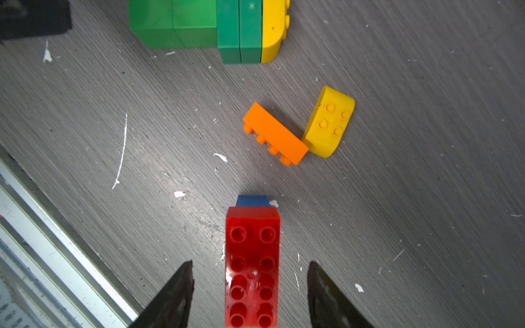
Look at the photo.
The left/right gap between the gripper fingers and the loose yellow rounded brick @ (328, 122) measures 3 in right.
Looking down the gripper's axis, the fingertips are behind the loose yellow rounded brick @ (328, 122) by 4 in.
The distance separating the orange brick @ (274, 133) from the fingertips is 4 in.
